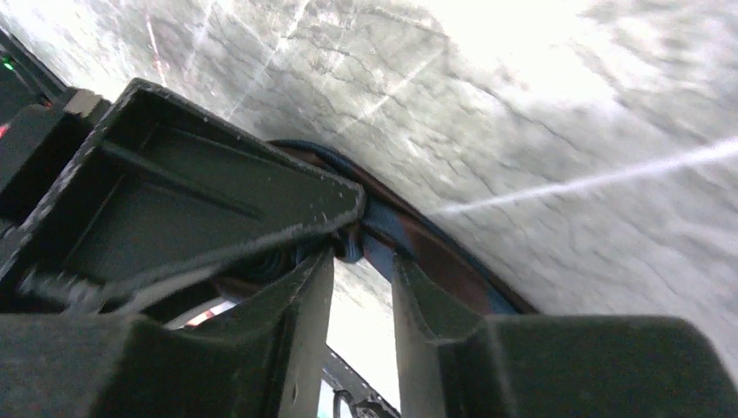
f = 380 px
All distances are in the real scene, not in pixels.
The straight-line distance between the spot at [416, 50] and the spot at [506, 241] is 62 mm.
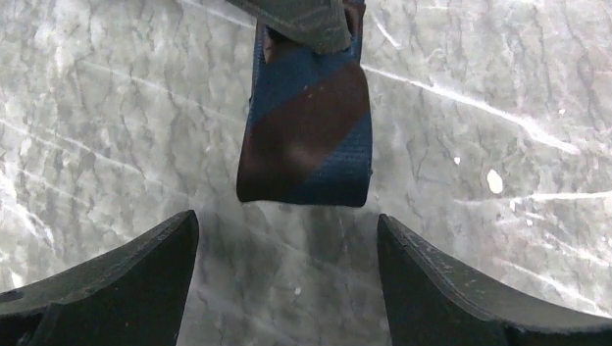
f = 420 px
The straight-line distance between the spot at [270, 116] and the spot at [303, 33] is 36 mm.
